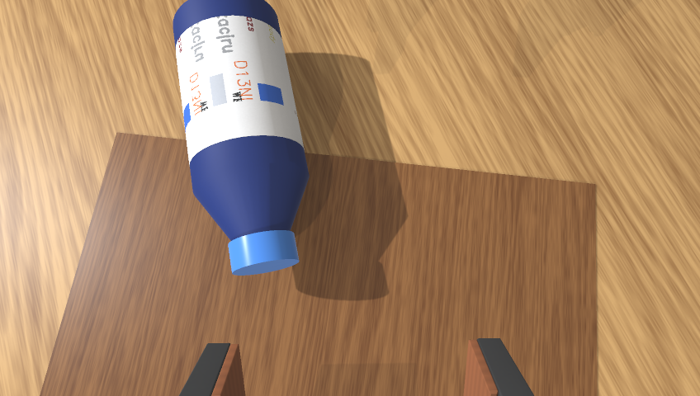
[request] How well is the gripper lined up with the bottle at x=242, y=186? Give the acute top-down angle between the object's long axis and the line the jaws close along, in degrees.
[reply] Approx. 79°.
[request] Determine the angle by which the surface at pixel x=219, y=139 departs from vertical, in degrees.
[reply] Approx. 79°.
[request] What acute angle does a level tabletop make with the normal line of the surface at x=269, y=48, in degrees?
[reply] Approx. 37°.
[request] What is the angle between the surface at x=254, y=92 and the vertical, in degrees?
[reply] Approx. 63°.
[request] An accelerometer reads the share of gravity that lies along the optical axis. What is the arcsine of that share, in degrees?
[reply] Approx. 74°.
